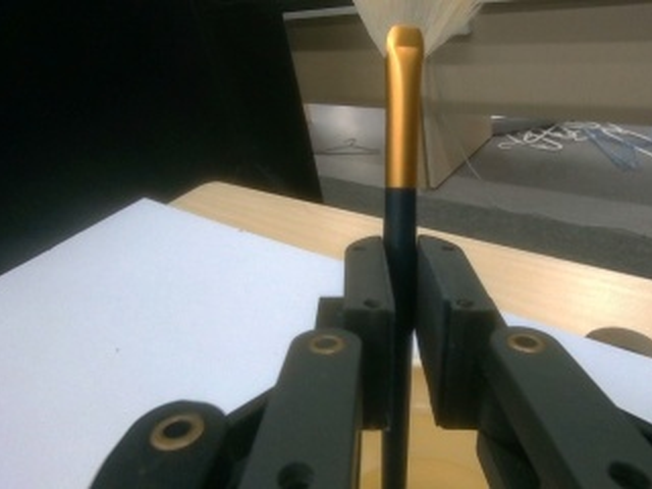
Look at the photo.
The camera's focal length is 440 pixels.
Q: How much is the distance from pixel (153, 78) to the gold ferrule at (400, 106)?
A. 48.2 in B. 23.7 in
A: A.
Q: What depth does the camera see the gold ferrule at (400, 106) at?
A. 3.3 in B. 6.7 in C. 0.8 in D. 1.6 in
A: A.
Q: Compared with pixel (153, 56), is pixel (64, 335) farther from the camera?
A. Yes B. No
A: B.
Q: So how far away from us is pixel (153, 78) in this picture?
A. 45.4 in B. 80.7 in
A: A.
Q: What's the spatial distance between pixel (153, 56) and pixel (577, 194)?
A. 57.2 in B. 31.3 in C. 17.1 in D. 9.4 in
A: A.
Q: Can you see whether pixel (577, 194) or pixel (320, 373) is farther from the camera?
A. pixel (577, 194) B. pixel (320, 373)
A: A.
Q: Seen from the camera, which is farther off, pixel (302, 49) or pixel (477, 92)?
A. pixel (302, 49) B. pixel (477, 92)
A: A.
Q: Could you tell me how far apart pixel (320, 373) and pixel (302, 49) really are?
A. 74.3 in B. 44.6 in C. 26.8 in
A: A.
